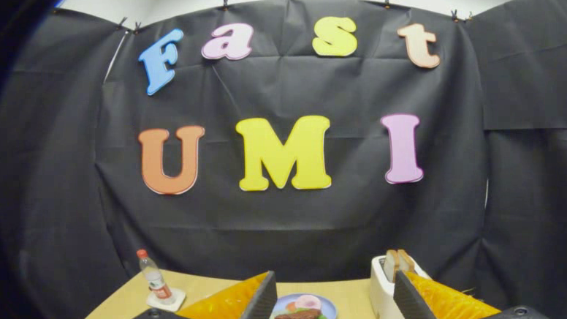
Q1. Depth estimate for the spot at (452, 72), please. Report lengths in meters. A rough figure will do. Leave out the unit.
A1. 0.76

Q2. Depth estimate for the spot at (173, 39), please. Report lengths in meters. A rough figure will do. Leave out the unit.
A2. 0.87

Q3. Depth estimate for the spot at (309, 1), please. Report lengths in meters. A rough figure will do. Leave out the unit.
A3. 0.82

